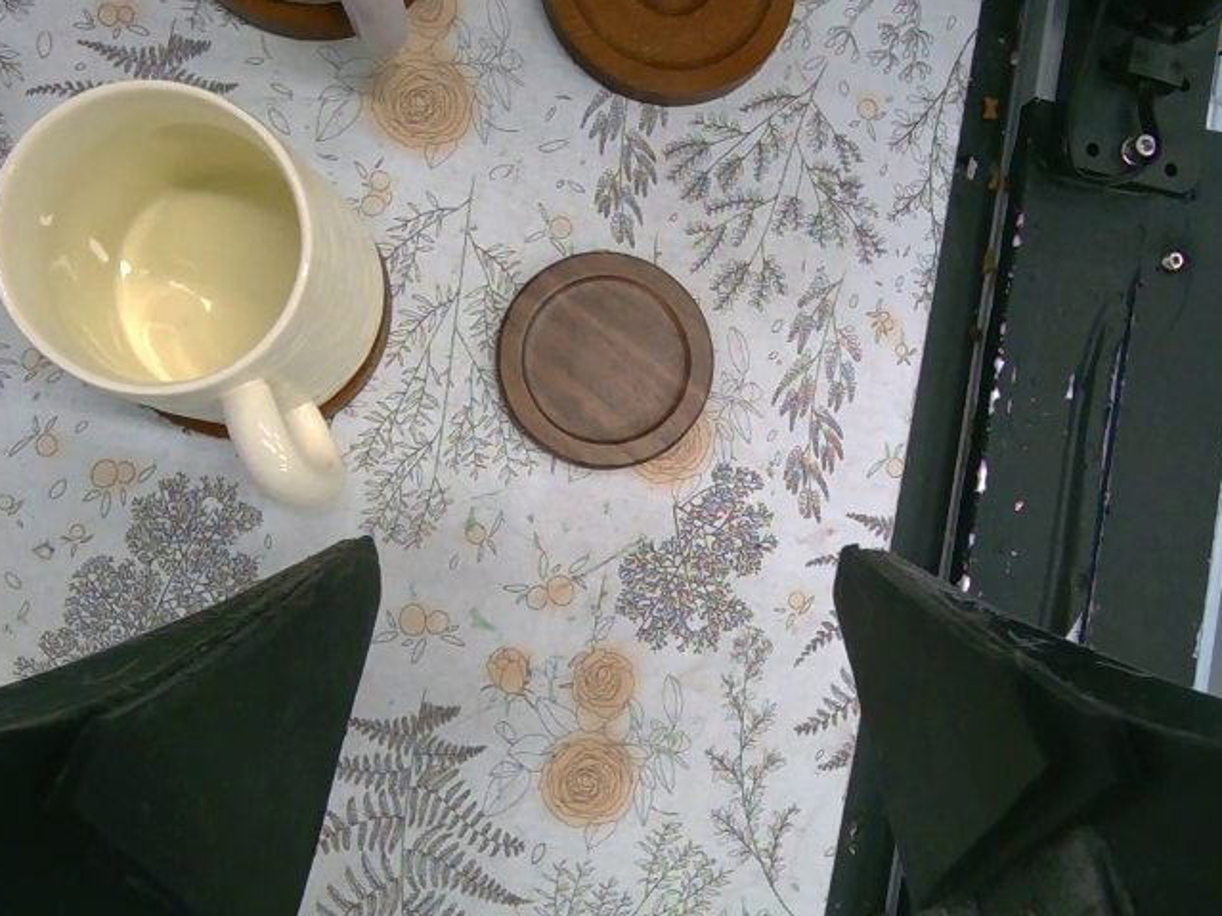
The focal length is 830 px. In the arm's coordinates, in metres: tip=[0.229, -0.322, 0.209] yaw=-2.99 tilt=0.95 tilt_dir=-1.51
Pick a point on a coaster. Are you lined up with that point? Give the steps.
Coaster: at (601, 337)
Going straight down, the gripper lands at: (554, 542)
Offset right in the picture ~ 0.018 m
Offset up in the picture ~ 0.084 m
Picture right, in the arm's axes = (cos(yaw), sin(yaw)) = (cos(-2.99), sin(-2.99)) = (-0.989, -0.151)
Picture up, in the arm's axes = (-sin(yaw), cos(yaw)) = (0.151, -0.989)
Move = offset right * picture right + offset up * picture up = 0.018 * (-0.989, -0.151) + 0.084 * (0.151, -0.989) = (-0.005, -0.086) m
New position = tip + move = (0.229, -0.322) + (-0.005, -0.086) = (0.224, -0.408) m
Distance to move = sqrt((-0.005)**2 + (-0.086)**2) = 0.086 m
Lined up (within 0.02 m)? 0.086 >= 0.02, so no
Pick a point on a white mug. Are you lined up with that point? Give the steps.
White mug: at (184, 255)
Going straight down, the gripper lands at: (554, 542)
Offset right in the picture ~ -0.141 m
Offset up in the picture ~ 0.108 m
Picture right, in the arm's axes = (cos(yaw), sin(yaw)) = (cos(-2.99), sin(-2.99)) = (-0.989, -0.151)
Picture up, in the arm's axes = (-sin(yaw), cos(yaw)) = (0.151, -0.989)
Move = offset right * picture right + offset up * picture up = -0.141 * (-0.989, -0.151) + 0.108 * (0.151, -0.989) = (0.156, -0.086) m
New position = tip + move = (0.229, -0.322) + (0.156, -0.086) = (0.385, -0.408) m
Distance to move = sqrt(0.156**2 + (-0.086)**2) = 0.178 m
Lined up (within 0.02 m)? 0.178 >= 0.02, so no
